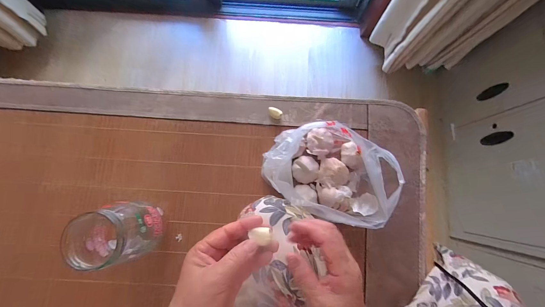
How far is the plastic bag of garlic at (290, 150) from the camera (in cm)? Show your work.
Opposite edges: (275, 139), (394, 209)
True size ≈ 25.4 cm
Size in pixels = sqrt((394 - 275)^2 + (209 - 139)^2) = 138 px
Focal length ≈ 230 px
Distance = focal length * true size / size in pixels = 230 * 25.4 / 138 = 42.3 cm
